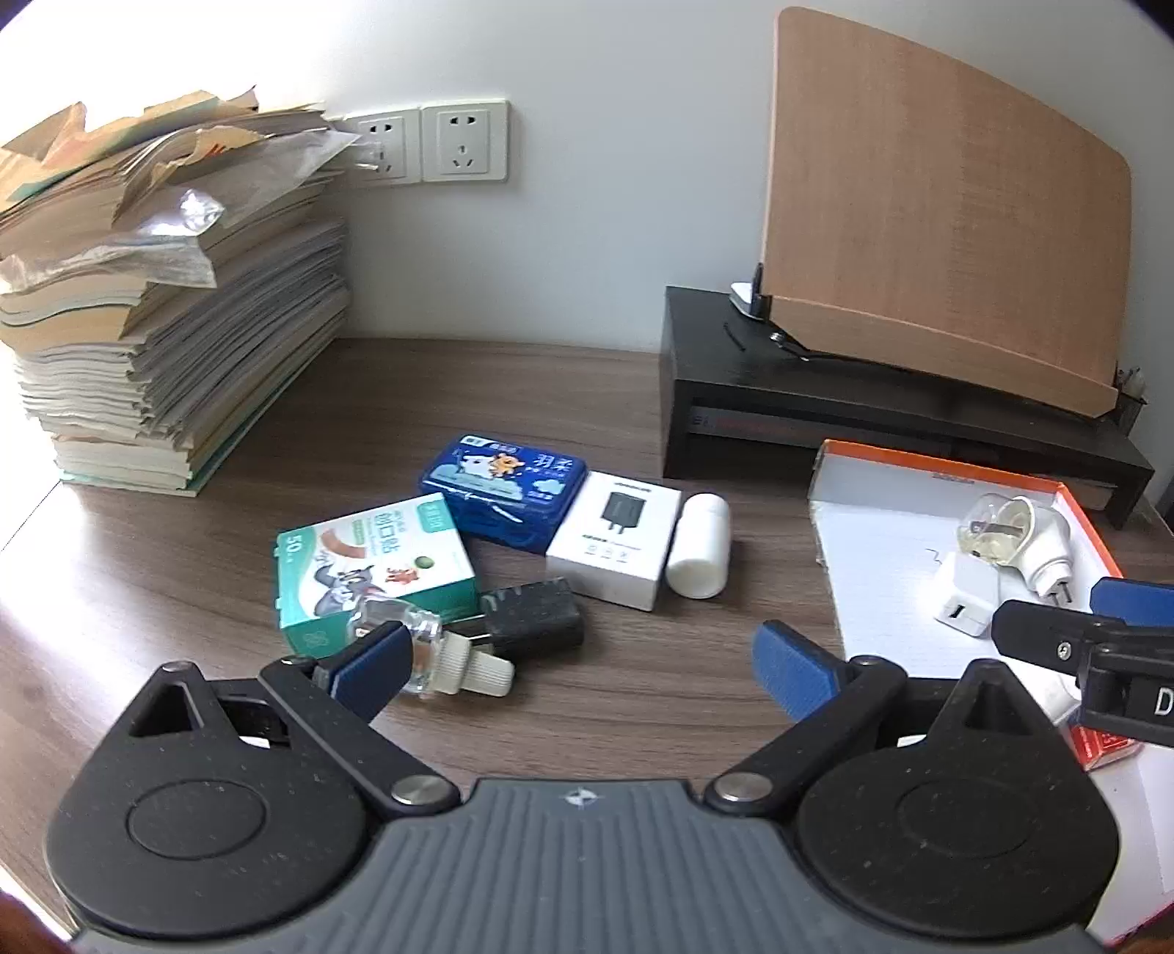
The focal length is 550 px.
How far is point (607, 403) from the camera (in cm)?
44.7
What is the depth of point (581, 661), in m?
0.257
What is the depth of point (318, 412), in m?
0.423
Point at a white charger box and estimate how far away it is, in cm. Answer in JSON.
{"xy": [617, 540], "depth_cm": 28.6}
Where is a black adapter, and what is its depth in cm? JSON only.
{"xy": [533, 613], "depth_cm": 25.2}
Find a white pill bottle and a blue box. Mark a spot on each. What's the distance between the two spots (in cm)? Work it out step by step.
White pill bottle: pixel (701, 544), depth ≈ 28.1 cm
Blue box: pixel (507, 489), depth ≈ 30.5 cm
Offset in the image plane ≈ 10.8 cm
Depth offset = 30.5 - 28.1 = 2.4 cm
Straight-line distance = √(offset in the image plane² + depth offset²) = √(10.8² + 2.4²) = 11.1 cm
